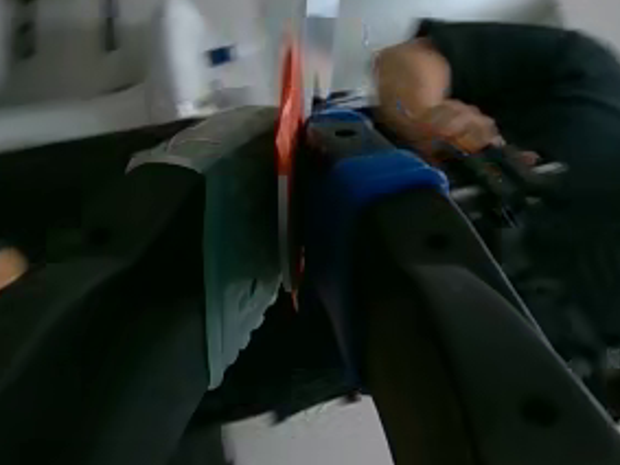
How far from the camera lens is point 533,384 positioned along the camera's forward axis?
0.069 meters

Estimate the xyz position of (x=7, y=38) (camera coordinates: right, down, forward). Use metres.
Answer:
(-0.873, -0.563, 2.493)

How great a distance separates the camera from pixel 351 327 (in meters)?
0.104

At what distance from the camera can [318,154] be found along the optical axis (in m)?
0.109

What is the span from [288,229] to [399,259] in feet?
0.117

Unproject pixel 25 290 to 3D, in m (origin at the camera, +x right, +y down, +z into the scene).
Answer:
(-0.025, 0.005, 0.079)

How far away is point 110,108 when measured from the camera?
245.9 centimetres

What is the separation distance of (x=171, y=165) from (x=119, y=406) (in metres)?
0.028

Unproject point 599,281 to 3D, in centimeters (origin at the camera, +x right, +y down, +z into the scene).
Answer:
(33.0, 5.6, 97.0)

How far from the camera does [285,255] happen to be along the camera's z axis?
12.3cm

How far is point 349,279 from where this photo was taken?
0.336 feet

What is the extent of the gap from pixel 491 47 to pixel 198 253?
953 millimetres

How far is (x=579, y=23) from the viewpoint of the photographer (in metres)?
2.385

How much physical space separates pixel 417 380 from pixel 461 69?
0.944 meters

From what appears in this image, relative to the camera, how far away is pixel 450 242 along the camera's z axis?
3.56 inches

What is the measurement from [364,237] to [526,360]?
3.1cm

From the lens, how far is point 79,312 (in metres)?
0.078

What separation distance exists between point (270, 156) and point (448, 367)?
0.166 feet
